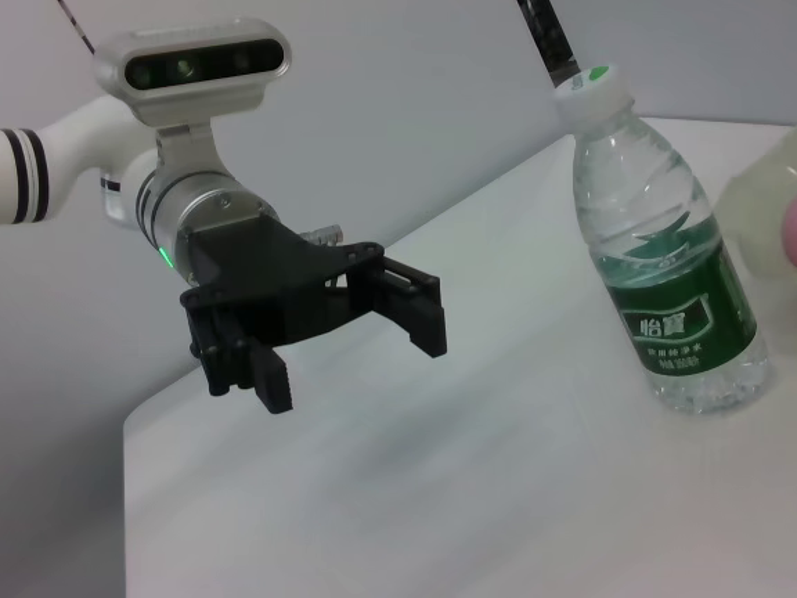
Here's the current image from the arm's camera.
Question: Give me the depth of the bottle. Use cm. Number only.
Answer: 39.0

Question: width of the bottle? Use cm. Number only.
Answer: 5.8

